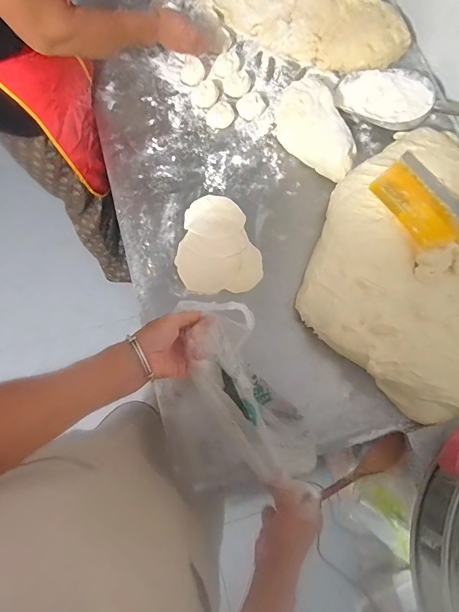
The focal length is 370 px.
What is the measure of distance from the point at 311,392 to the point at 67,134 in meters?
0.751

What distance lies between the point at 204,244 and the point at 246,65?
0.481 metres

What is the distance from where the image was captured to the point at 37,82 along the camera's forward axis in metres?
0.703

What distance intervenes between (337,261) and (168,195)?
369mm

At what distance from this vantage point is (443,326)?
601mm

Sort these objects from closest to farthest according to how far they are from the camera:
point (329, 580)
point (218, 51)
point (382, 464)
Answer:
point (382, 464) < point (218, 51) < point (329, 580)

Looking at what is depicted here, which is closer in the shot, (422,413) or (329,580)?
(422,413)

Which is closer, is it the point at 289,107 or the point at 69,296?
the point at 289,107

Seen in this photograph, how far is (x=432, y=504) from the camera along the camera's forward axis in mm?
568

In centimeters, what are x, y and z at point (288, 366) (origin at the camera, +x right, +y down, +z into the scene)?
(11.2, 11.4, 69.4)

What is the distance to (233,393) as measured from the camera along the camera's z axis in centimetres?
50.8

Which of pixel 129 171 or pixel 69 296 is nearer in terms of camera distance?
pixel 129 171

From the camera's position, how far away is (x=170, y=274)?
2.352ft

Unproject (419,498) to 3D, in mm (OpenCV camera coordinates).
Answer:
(308, 312, 598)

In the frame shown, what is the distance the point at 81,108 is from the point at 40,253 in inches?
49.33

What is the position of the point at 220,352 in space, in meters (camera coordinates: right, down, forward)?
(-0.013, 0.063, 0.498)

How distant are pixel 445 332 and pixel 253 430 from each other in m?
0.353

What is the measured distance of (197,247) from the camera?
72.6 centimetres

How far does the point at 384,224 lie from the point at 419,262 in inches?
3.51

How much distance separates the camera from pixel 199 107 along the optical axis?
0.820 meters

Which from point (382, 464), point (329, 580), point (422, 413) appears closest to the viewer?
point (382, 464)

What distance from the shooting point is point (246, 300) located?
721 millimetres

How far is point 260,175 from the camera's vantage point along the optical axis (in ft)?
2.613
